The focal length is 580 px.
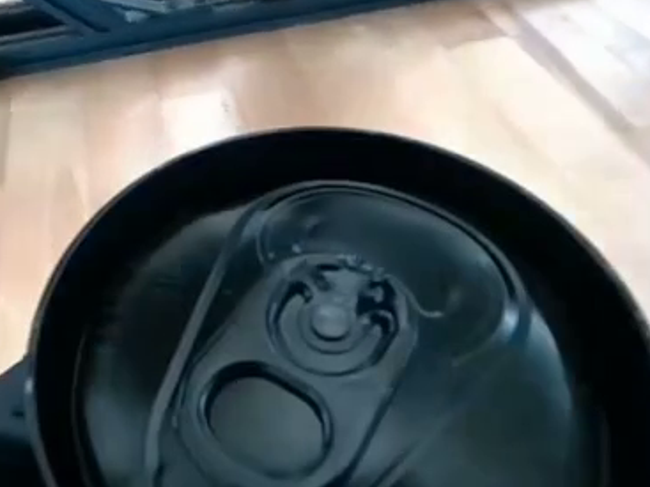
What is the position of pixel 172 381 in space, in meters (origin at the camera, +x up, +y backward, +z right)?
(-0.015, -0.063, -0.017)

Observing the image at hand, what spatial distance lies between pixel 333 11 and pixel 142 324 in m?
0.386

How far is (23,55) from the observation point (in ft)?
1.169

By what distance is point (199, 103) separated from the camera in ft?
1.136

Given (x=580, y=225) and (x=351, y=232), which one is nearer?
(x=351, y=232)

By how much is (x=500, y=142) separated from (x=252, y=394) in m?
0.292

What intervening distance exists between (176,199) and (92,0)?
1.100 feet

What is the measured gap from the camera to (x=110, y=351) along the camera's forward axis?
66 millimetres

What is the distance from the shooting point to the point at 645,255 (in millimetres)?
279

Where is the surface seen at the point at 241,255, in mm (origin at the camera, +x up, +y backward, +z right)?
(-1, -69, -10)

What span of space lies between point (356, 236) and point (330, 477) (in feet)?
0.089

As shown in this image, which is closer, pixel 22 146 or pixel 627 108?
pixel 22 146

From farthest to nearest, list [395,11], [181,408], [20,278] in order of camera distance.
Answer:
[395,11], [20,278], [181,408]

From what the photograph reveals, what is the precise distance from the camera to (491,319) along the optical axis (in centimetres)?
6.6

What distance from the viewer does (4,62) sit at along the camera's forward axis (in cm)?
35.4

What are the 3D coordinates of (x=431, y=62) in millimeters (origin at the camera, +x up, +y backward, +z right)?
(116, -379, 67)

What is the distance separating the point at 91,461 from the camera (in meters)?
0.060

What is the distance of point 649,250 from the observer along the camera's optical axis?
28.1 cm

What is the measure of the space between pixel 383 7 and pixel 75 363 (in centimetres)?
40.9

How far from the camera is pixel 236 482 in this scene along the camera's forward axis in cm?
5.9

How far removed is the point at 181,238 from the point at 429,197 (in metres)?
0.032

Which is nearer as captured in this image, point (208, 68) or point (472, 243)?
point (472, 243)

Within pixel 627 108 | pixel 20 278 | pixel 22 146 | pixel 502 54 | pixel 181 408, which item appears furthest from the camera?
pixel 502 54
